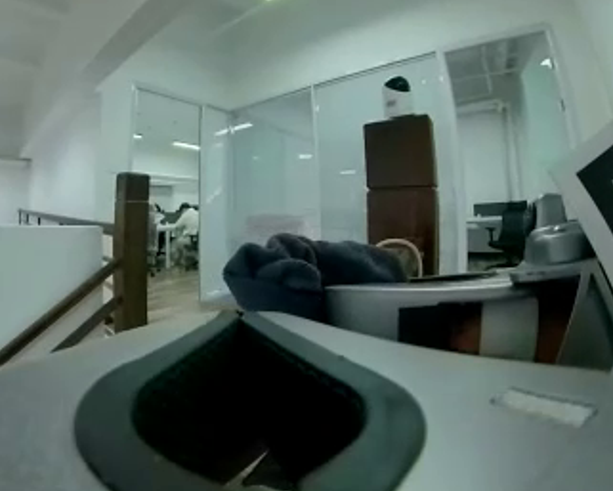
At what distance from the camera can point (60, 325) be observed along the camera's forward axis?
1117 mm

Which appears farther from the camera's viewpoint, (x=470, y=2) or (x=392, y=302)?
(x=470, y=2)

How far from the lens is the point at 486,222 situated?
4724mm

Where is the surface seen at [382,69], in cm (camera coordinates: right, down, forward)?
(76.2, -152.5, 232.2)

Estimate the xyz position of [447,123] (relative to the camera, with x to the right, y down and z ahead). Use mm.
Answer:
(1189, -922, 2187)

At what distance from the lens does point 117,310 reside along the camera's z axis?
1360mm

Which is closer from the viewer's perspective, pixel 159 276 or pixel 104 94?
pixel 104 94

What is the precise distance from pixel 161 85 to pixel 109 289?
7.240 feet

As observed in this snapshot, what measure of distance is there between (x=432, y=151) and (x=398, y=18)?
247.1cm

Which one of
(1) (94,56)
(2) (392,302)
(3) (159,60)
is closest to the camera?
(2) (392,302)

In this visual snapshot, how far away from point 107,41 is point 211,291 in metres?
2.798

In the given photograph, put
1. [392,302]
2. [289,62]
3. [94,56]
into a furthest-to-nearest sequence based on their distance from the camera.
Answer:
[289,62] > [94,56] > [392,302]

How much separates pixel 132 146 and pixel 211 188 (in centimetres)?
111.3

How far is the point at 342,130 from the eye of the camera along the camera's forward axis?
8.564ft

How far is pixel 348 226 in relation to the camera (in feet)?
8.966

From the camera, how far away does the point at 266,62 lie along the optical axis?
2.855m

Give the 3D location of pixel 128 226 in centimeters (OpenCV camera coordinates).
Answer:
(-89.9, -6.4, 130.3)

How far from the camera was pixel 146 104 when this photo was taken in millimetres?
2403

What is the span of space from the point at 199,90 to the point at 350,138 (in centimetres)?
183.0

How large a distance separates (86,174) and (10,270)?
159.5 cm

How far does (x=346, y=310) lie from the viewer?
0.143 metres

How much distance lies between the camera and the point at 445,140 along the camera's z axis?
222.5cm

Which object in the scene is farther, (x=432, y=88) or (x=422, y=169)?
(x=432, y=88)
